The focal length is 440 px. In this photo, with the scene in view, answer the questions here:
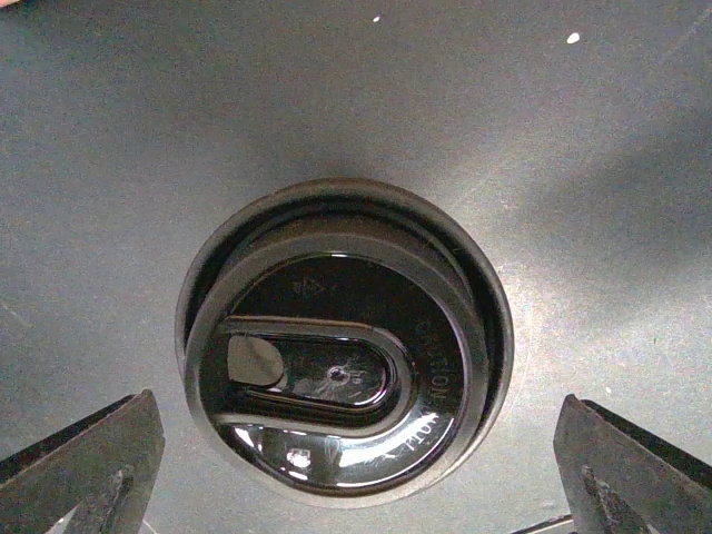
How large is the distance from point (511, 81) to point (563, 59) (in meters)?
0.022

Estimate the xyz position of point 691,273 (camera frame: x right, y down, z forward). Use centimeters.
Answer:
(15.3, 0.1, 19.8)

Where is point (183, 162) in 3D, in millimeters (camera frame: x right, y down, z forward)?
(-78, -48, 196)

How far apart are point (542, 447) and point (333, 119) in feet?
0.640

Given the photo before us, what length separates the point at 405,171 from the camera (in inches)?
7.57

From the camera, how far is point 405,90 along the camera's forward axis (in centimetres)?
18.3

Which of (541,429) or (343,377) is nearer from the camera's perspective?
(343,377)

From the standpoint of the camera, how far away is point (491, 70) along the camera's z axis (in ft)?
0.589

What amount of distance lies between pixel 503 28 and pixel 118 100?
6.54 inches

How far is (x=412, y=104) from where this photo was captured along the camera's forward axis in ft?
0.605

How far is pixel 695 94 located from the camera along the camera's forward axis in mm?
178

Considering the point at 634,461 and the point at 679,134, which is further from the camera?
the point at 679,134

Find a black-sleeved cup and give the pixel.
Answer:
(501, 335)

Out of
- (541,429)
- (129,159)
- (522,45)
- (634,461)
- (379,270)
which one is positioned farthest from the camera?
(541,429)

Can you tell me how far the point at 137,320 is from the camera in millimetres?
218

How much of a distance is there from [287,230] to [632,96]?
0.166 metres

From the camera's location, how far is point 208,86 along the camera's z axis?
18.6cm

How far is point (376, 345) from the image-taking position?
10.0 cm
